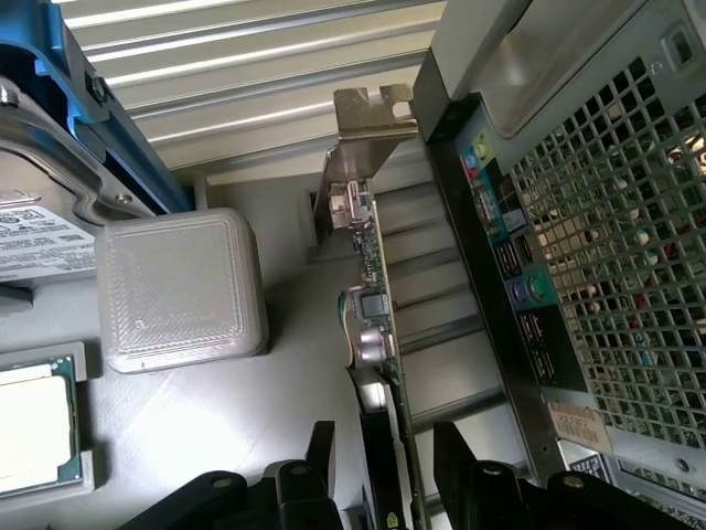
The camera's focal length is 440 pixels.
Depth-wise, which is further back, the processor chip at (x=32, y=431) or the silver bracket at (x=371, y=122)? The processor chip is farther.
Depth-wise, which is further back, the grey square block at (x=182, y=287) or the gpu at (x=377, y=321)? The gpu is farther.
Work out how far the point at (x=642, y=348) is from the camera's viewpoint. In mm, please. Roughly 140 millimeters from the viewpoint.
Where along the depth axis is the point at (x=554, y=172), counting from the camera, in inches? Somewhere near 6.3 inches.
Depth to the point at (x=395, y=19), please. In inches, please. Estimated at 10.3 inches.
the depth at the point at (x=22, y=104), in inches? It's 3.3 inches away.
